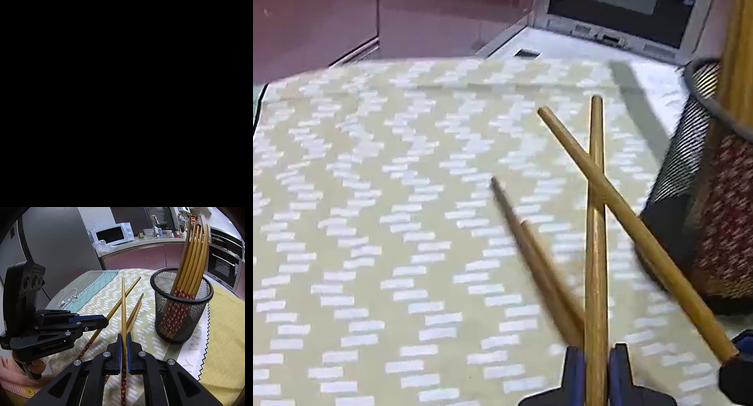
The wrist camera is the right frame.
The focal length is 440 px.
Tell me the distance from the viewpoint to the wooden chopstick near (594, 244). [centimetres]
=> 15.3 centimetres
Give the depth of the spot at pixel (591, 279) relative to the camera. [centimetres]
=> 14.3 centimetres
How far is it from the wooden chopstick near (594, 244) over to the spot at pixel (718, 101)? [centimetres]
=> 9.4 centimetres
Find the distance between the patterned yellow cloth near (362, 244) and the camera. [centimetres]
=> 21.2 centimetres
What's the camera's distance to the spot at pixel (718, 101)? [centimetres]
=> 18.0 centimetres
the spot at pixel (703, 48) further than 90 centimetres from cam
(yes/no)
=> yes
